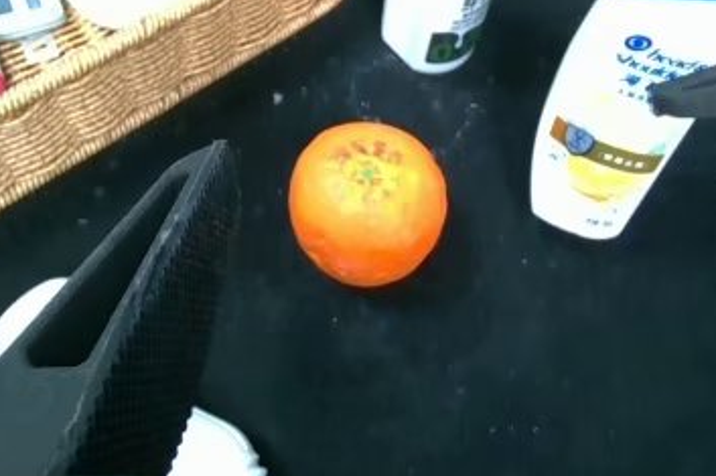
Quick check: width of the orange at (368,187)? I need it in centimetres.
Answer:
6.8 centimetres
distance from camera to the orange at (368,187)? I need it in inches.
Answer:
10.8 inches
